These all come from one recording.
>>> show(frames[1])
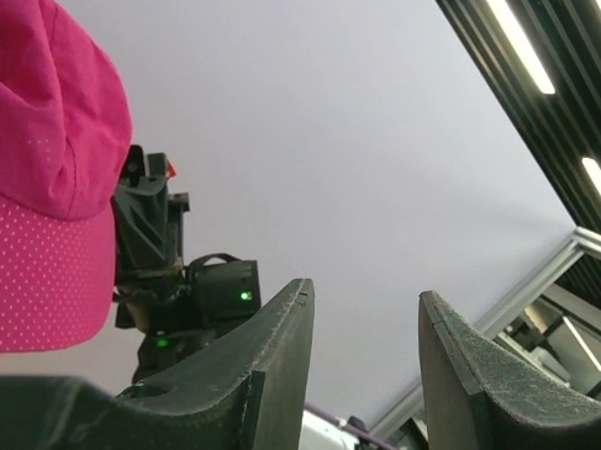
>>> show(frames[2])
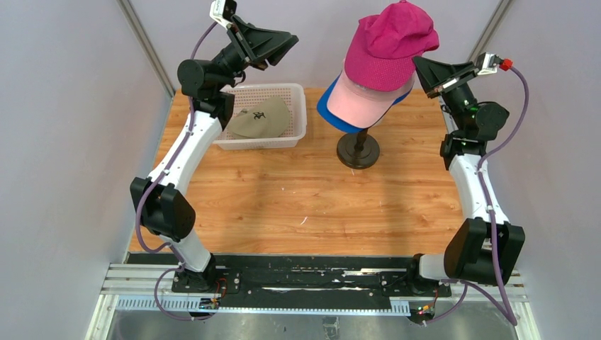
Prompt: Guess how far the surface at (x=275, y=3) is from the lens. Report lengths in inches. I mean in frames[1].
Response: 28.9

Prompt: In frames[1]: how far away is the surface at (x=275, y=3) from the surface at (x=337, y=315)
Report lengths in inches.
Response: 19.1

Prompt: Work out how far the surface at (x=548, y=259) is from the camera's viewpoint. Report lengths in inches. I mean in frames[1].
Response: 36.9

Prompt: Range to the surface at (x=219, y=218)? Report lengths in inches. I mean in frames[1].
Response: 31.4

